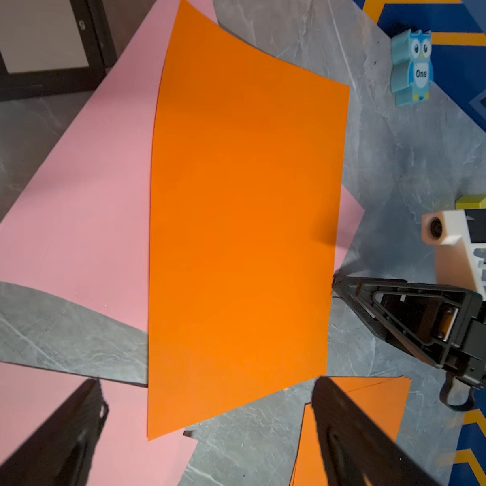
The horizontal offset in the image from the tool tip to the bright orange paper at 249,128 is 3.4 centimetres to the right.
Going by the hand-eye camera, the hand must shift toward the bright orange paper at 249,128 up.
